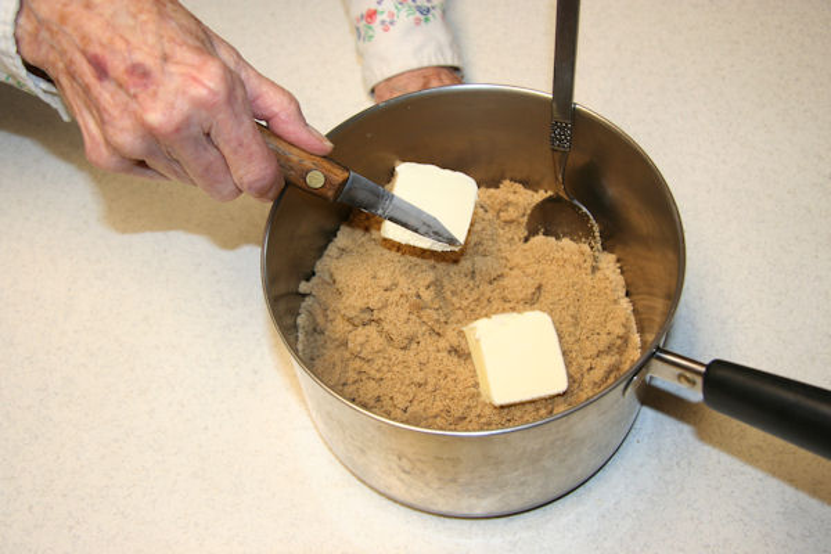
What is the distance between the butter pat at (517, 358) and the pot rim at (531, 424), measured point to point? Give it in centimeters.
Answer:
7.1 centimeters
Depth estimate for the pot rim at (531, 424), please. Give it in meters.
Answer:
0.431 meters
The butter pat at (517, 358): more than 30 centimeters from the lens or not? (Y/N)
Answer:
Y
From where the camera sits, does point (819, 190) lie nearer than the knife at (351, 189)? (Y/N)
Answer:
N
